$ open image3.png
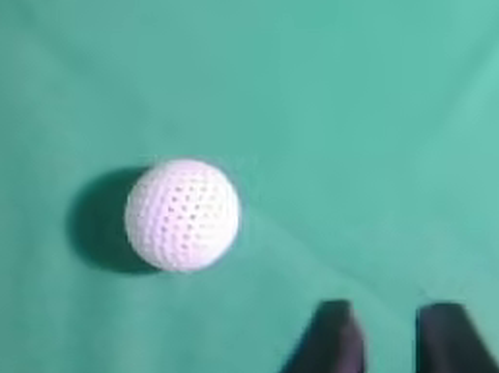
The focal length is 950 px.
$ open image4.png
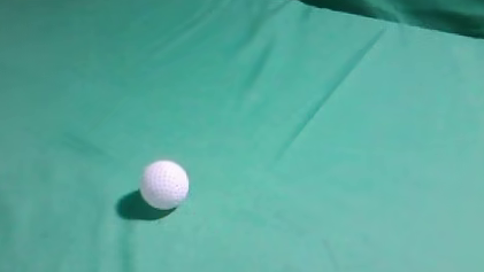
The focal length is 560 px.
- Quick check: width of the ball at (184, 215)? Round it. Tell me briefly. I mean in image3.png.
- The real-world width of the ball at (184, 215) is close to 4 centimetres.
